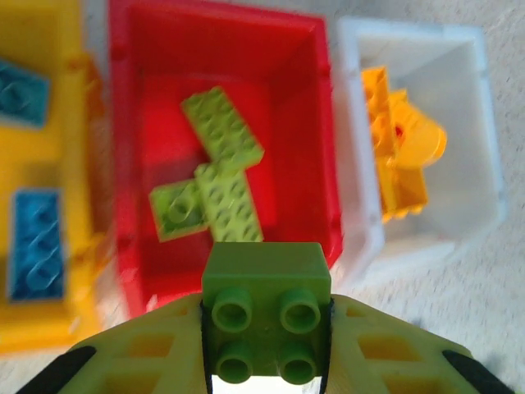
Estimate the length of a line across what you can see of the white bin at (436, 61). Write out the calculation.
True span ≈ 17.6 cm
Edges: (418, 266), (421, 24)
Apparent span = √((421 − 418)² + (266 − 24)²) = 242 px
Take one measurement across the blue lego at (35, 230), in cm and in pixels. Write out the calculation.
True span ≈ 6.2 cm
Edges: (35, 190), (35, 300)
Apparent span = 300 − 190 = 110 px
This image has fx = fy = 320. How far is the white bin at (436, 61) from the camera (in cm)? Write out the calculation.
Distance from the camera = focal length × true span ÷ apparent span = 320 × 17.6 ÷ 242 = 23.3 cm
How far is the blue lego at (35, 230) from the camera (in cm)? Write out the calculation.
Distance from the camera = focal length × true span ÷ apparent span = 320 × 6.2 ÷ 110 = 18.0 cm
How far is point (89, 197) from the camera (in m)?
0.15
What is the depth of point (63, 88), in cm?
14.2
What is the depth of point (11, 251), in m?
0.18
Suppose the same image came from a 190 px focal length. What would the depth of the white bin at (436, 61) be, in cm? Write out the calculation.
Distance from the camera = focal length × true span ÷ apparent span = 190 × 17.6 ÷ 242 = 13.8 cm
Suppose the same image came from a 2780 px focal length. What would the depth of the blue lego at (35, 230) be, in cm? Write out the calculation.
Distance from the camera = focal length × true span ÷ apparent span = 2780 × 6.2 ÷ 110 = 156.7 cm
